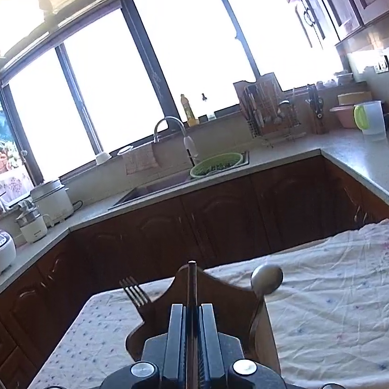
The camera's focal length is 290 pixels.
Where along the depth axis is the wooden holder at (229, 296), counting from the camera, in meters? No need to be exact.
0.30 m
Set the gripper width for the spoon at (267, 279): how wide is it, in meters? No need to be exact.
0.04 m
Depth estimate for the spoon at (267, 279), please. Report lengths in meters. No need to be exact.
0.29 m
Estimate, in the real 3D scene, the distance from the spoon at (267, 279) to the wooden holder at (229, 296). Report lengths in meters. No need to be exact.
0.04 m
